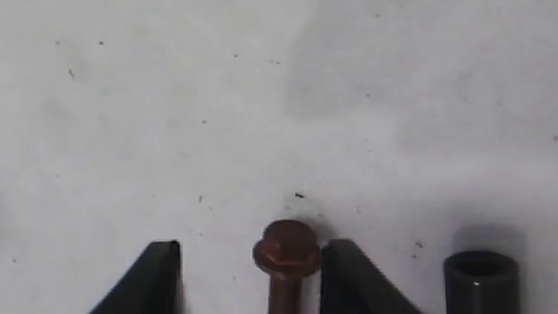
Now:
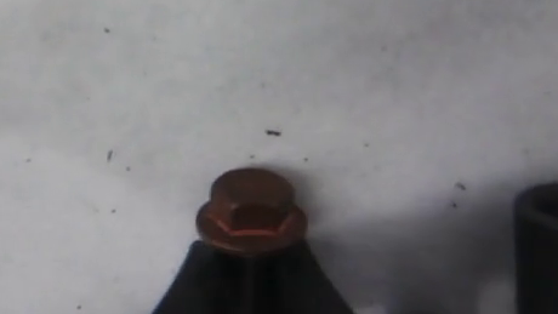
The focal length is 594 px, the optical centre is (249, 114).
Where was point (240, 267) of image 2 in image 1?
moved
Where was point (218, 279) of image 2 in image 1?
on the gripper
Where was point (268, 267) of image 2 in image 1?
on the gripper
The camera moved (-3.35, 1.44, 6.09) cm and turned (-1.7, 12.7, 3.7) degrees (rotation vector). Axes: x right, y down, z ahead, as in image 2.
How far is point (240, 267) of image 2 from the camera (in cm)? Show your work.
Match in image 1: it moved, so can't triangulate
Depth ≈ 10.4 cm
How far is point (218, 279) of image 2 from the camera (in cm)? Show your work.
Match in image 1: it moves with the camera, so can't triangulate
Depth ≈ 9.7 cm
